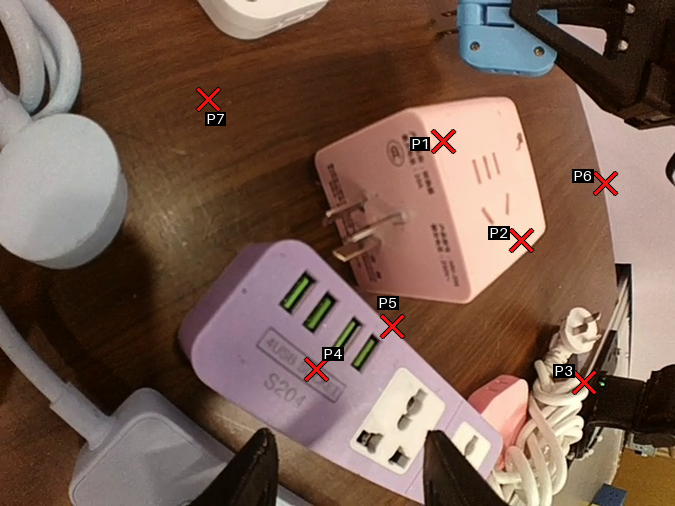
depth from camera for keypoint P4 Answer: 10.2 cm or so.
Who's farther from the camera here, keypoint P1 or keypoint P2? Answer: It would be keypoint P2.
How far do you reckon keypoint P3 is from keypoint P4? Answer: I'd say 38.4 cm.
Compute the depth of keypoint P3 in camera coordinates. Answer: Around 33.5 cm.
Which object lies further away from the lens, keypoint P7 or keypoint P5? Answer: It would be keypoint P5.
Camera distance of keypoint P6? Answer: 38.0 cm from the camera.
